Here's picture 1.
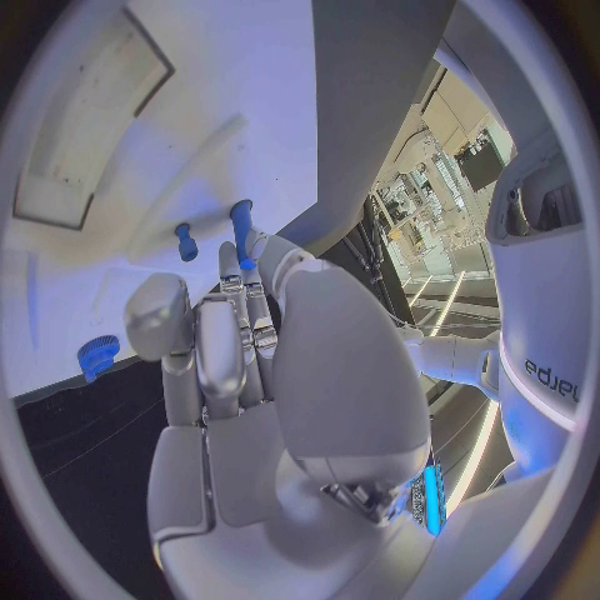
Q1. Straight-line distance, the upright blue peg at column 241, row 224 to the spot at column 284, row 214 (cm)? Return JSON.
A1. {"result_cm": 9.4}

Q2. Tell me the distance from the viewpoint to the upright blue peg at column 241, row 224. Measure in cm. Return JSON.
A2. {"result_cm": 12.5}

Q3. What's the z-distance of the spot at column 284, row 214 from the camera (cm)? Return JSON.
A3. {"result_cm": 20.5}

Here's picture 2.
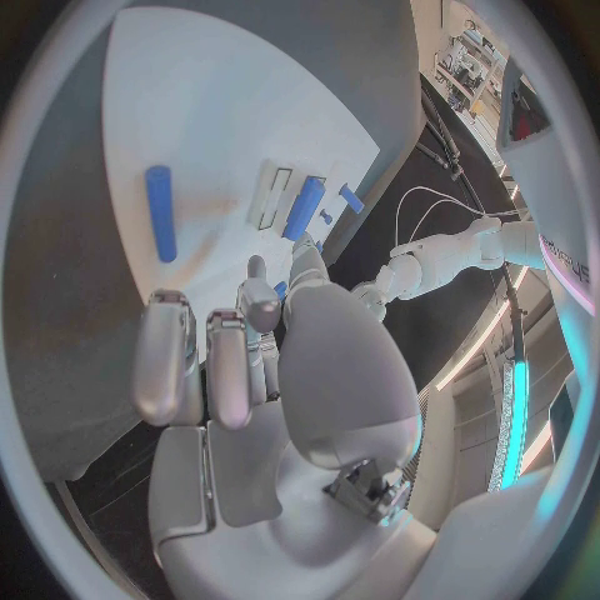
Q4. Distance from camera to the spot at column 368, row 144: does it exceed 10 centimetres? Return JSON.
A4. {"result": true}

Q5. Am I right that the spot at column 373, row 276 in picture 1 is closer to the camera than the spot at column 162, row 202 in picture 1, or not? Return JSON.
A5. {"result": false}

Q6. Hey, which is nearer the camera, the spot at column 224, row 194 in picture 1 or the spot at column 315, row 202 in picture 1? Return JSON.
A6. {"result": "spot at column 224, row 194 in picture 1"}

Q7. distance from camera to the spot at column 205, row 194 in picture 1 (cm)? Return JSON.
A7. {"result_cm": 9.9}

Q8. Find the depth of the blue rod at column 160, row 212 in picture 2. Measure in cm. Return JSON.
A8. {"result_cm": 7.0}

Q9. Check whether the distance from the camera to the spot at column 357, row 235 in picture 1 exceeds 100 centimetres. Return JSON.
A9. {"result": false}

